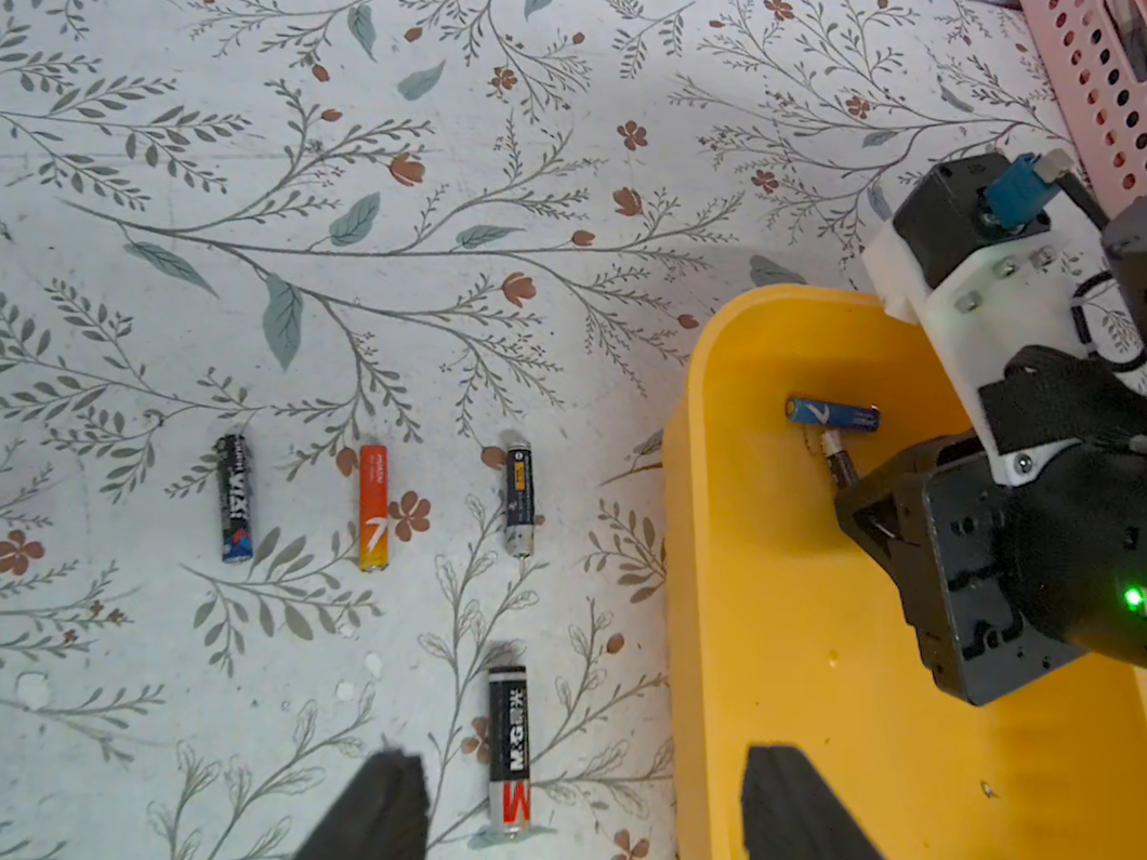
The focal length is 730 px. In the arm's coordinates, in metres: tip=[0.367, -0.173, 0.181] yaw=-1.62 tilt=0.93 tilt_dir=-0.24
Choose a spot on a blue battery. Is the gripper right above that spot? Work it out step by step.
Blue battery: pixel (833, 413)
Where the gripper would land: (479, 753)
Gap right in the image ~ 0.146 m
Gap up in the image ~ 0.126 m
Image right, in the arm's axes = (cos(yaw), sin(yaw)) = (cos(-1.62), sin(-1.62)) = (-0.049, -0.999)
Image up, in the arm's axes = (-sin(yaw), cos(yaw)) = (0.999, -0.049)
Move = gap right * image right + gap up * image up = 0.146 * (-0.049, -0.999) + 0.126 * (0.999, -0.049) = (0.119, -0.152) m
Target = tip + move = (0.367, -0.173) + (0.119, -0.152) = (0.486, -0.325) m
Length of the move = sqrt(0.119**2 + (-0.152)**2) = 0.193 m
Lined up (within 0.02 m)? 0.193 >= 0.02, so no
